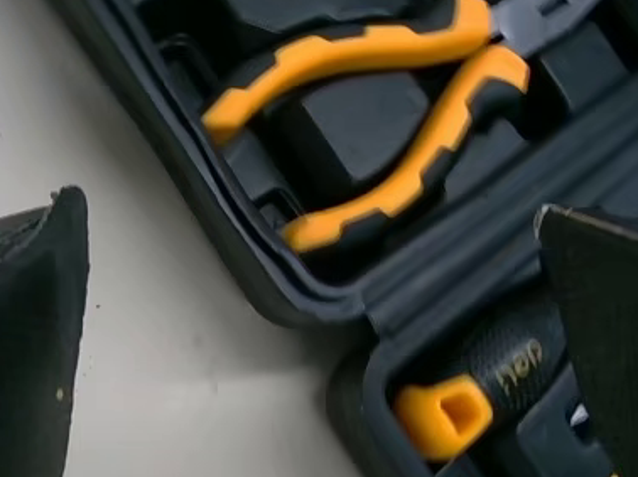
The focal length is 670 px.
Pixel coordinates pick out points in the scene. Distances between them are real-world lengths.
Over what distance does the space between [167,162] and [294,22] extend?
0.05m

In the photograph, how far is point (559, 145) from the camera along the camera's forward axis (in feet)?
0.57

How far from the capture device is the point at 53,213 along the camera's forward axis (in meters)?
0.08

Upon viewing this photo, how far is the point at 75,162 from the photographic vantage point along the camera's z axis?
148 mm

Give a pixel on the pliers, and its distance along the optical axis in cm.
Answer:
[449, 123], 16.9 cm

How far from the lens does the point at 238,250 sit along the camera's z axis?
0.14m

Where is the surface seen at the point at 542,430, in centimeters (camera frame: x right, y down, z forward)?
(5.1, 4.4, 15.2)

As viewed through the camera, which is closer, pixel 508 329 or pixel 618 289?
pixel 618 289

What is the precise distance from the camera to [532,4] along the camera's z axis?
192mm

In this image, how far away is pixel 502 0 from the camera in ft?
0.63

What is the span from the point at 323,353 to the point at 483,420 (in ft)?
0.13

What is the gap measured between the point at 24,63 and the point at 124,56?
27mm

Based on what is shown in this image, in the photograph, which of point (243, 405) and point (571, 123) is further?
point (571, 123)

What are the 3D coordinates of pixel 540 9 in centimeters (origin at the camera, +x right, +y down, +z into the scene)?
(6.2, -6.4, 19.4)

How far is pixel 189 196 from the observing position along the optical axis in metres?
0.15

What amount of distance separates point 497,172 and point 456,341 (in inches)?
1.75

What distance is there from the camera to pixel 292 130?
0.16 metres

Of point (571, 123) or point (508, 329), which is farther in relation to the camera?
point (571, 123)
